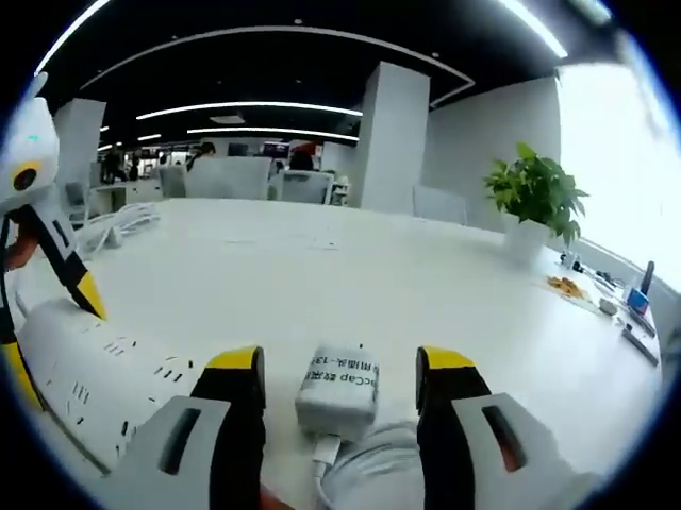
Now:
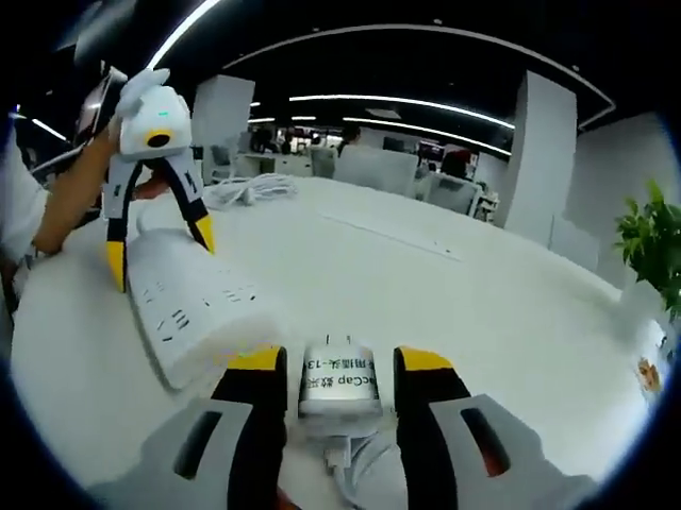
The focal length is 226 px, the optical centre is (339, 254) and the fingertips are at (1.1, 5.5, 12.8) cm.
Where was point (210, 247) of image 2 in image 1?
[100, 312]
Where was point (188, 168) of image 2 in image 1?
[56, 214]
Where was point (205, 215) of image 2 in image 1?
[85, 272]
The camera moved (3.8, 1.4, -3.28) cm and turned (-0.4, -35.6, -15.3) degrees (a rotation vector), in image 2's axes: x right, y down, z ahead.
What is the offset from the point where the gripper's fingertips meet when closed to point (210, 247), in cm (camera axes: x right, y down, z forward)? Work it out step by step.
Match in image 1: (100, 312)
Lens distortion: too large to triangulate
Depth by eye ≈ 21.9 cm
Right of the camera ≈ -14.2 cm
Down from the camera ≈ -0.8 cm
Offset = (right, down, depth) - fingertips = (-14.2, -0.8, 21.9) - (1.1, 5.5, 12.8) = (-15.3, -6.3, 9.1) cm
Between the fingers? no
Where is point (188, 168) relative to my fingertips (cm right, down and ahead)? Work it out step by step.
Match in image 1: (56, 214)
Lens distortion: too large to triangulate
Depth by eye ≈ 19.5 cm
Right of the camera ≈ -16.6 cm
Down from the camera ≈ -9.5 cm
Offset = (right, down, depth) - fingertips = (-16.6, -9.5, 19.5) - (1.1, 5.5, 12.8) = (-17.7, -15.0, 6.7) cm
Between the fingers? no
